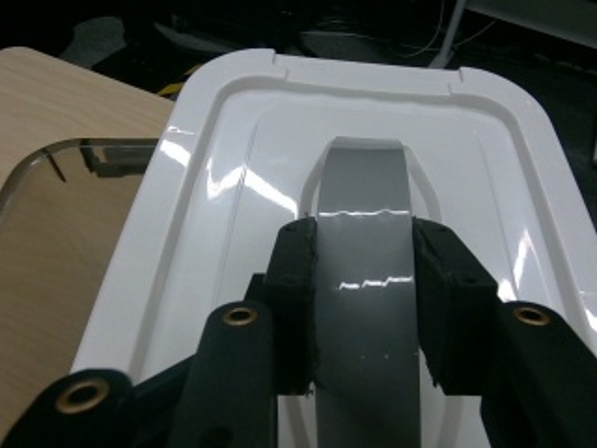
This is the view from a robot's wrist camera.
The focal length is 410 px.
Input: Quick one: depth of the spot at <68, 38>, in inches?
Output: 55.9 in
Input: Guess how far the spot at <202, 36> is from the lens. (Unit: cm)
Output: 172.9 cm
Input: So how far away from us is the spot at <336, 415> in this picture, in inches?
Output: 3.4 in
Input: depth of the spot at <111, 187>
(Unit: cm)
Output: 30.4 cm
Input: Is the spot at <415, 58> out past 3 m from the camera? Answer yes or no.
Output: No
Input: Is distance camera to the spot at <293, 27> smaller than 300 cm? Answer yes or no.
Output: Yes
